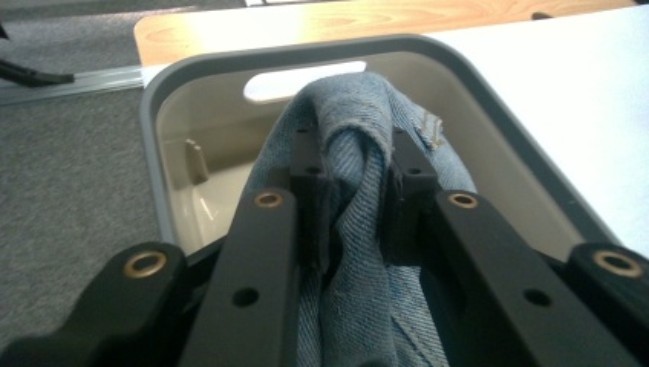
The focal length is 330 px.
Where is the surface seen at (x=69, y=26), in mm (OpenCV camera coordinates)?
(-880, -542, 1138)

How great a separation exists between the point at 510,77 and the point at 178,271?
1.344 feet

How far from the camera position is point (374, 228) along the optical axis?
93 millimetres

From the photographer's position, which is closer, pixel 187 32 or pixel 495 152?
pixel 495 152

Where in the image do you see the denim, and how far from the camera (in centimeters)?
(352, 162), 9.2 centimeters

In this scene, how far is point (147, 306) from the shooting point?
53mm

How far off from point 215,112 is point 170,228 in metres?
0.094

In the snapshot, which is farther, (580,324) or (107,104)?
(107,104)

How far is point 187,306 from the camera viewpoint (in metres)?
0.064

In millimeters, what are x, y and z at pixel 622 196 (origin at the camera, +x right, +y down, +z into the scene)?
(278, 12, 307)

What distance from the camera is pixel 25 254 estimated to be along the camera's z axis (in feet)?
2.550

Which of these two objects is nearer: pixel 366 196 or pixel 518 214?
pixel 366 196

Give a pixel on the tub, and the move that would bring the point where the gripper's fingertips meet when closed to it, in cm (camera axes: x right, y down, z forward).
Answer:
(156, 124), offset (-8.3, -2.3, 4.7)

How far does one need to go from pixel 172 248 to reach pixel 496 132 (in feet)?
0.634

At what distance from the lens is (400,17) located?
42.0 cm

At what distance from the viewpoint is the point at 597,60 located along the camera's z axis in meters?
0.423

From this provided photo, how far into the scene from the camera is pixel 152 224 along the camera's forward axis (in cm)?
87.0

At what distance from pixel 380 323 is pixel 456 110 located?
0.171 meters

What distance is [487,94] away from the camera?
0.201 meters
